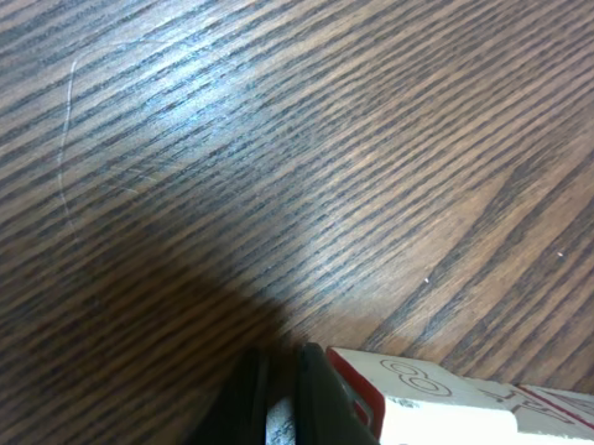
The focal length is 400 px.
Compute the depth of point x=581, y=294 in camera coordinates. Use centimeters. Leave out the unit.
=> 12.4
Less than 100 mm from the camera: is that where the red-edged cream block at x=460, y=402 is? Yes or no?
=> yes
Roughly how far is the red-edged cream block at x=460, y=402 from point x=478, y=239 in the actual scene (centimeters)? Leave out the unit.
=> 4.8
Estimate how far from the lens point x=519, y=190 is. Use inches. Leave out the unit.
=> 4.5
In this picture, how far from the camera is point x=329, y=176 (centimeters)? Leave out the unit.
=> 9.9
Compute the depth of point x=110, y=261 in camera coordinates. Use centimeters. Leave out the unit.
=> 8.6
